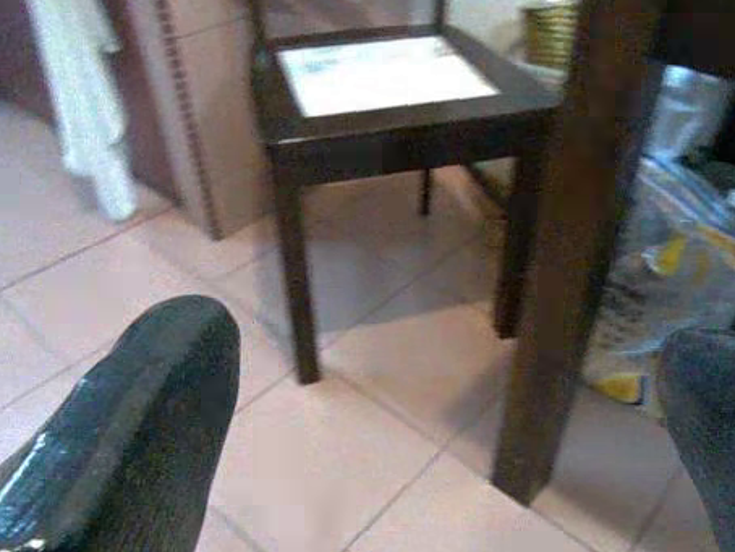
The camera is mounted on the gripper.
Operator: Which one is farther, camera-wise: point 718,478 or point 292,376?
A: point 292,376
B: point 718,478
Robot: A
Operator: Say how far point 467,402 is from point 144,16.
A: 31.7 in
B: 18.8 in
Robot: A
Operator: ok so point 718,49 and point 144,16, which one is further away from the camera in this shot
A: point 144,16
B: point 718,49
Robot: A
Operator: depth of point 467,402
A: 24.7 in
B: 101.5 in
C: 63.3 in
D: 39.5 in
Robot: D
